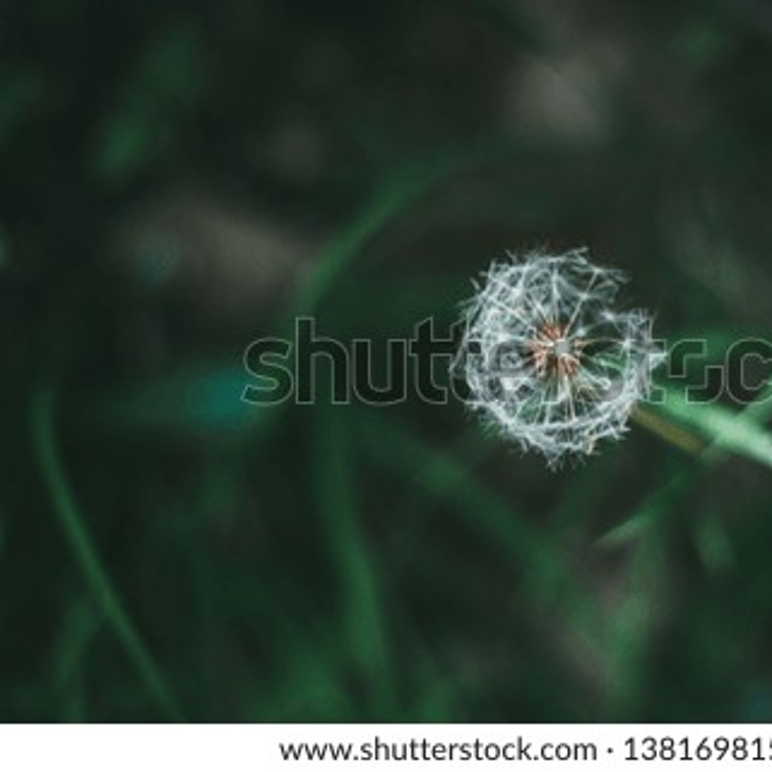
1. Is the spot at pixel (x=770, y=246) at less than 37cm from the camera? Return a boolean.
False
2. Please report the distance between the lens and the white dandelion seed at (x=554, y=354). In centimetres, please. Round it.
~59cm
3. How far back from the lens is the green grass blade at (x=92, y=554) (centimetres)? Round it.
~58cm
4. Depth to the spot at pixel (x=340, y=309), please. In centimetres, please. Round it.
~63cm
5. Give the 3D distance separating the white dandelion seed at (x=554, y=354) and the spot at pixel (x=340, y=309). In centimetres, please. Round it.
~6cm
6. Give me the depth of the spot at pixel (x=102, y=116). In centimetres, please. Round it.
~64cm
